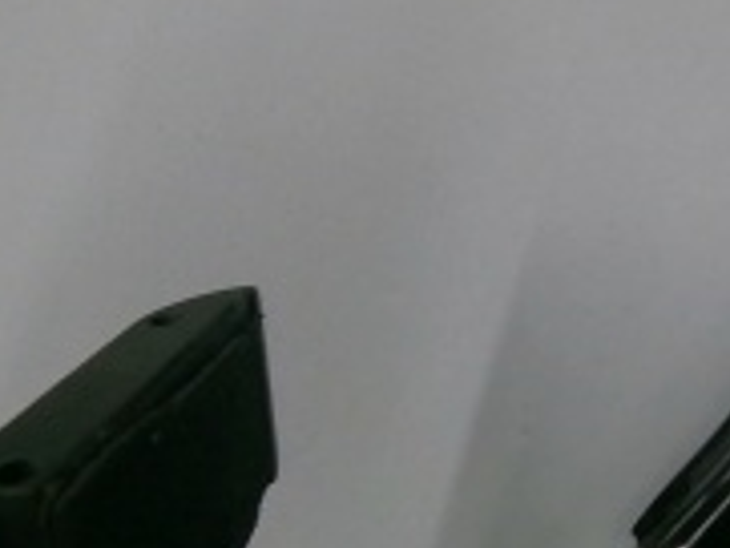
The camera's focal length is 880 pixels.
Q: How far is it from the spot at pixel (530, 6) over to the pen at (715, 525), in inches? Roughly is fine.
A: about 4 inches
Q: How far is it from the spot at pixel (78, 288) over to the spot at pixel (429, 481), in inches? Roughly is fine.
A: about 3 inches
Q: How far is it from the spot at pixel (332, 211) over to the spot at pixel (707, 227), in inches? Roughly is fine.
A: about 3 inches
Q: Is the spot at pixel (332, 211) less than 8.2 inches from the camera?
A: yes
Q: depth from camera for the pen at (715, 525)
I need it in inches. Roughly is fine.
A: about 5 inches
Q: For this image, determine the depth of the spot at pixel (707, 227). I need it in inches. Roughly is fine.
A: about 5 inches
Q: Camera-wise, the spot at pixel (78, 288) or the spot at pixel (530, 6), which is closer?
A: the spot at pixel (530, 6)
